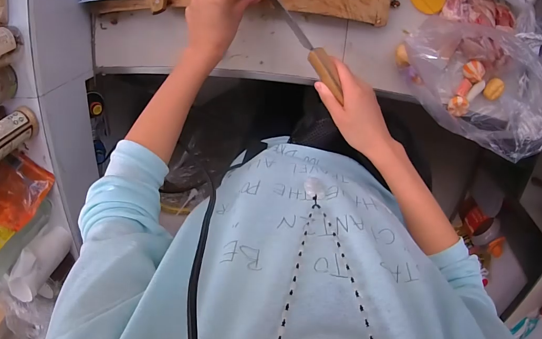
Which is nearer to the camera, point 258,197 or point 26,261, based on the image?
point 258,197

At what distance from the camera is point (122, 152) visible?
312 millimetres

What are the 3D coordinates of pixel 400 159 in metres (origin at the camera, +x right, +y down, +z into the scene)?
(0.155, -0.013, 0.364)

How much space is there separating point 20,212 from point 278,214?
41.2cm

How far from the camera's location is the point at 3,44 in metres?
0.284

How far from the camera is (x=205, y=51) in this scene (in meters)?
0.369

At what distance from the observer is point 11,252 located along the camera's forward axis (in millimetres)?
368

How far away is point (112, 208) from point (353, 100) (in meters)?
0.286

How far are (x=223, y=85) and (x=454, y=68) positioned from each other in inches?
27.49

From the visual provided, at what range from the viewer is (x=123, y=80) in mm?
742

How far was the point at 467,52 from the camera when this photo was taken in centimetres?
43.6

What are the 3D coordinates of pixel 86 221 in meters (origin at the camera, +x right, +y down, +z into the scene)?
(-0.172, 0.048, 0.263)

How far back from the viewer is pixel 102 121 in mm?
763

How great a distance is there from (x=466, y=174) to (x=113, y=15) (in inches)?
57.24

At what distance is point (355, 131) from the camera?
375 millimetres

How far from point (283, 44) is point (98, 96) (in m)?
0.383

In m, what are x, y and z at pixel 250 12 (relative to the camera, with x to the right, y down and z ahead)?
(-0.025, -0.245, 0.460)

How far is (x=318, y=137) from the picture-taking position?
0.447 m

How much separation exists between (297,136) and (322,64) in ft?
0.415
